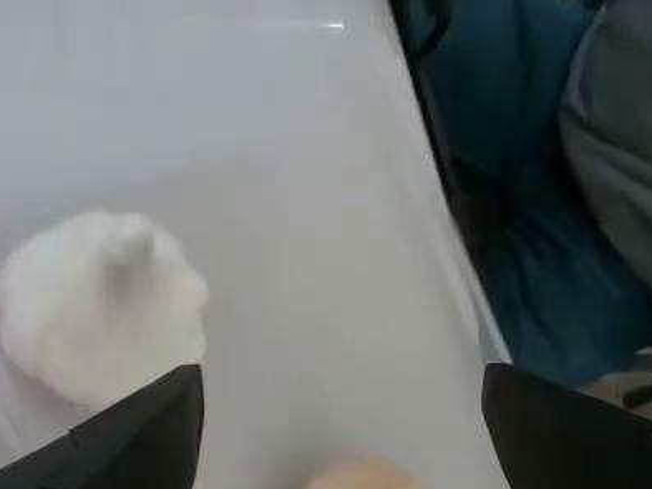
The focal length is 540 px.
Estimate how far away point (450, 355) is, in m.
0.248
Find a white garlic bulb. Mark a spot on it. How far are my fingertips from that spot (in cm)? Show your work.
Where the fingertips would meet: pixel (343, 397), depth ≈ 11.0 cm
White garlic bulb: pixel (98, 324), depth ≈ 16.7 cm
Forward = object depth - fingertip depth = 16.7 - 11.0 = 5.7 cm
Right of the fingertips ≈ -7.1 cm
Down from the fingertips ≈ -1.3 cm
Straight-line distance = sqrt(forward^2 + right^2 + down^2) = sqrt(5.7^2 + (-7.1)^2 + (-1.3)^2) = 9.2 cm
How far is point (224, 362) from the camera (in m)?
0.194
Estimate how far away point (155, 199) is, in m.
0.190
